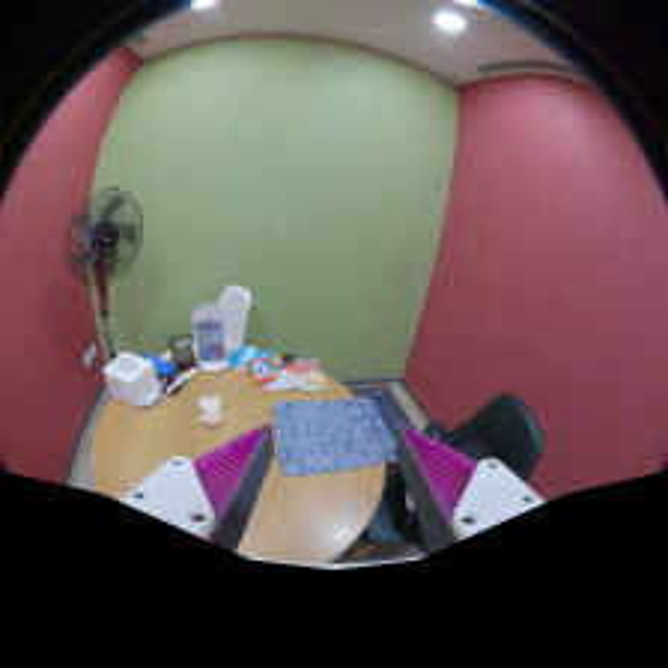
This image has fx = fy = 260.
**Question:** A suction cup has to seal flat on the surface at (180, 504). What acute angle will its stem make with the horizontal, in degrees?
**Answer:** around 68 deg

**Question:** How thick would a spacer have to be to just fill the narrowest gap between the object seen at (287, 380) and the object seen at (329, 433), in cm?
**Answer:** around 8.0 centimeters

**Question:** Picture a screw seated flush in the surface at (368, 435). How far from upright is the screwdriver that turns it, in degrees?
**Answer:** around 1 deg

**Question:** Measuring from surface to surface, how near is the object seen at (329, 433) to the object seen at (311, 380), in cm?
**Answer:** around 6.8 centimeters

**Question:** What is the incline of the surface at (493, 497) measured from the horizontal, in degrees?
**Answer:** around 24 deg

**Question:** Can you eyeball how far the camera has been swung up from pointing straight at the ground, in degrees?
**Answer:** around 66 deg

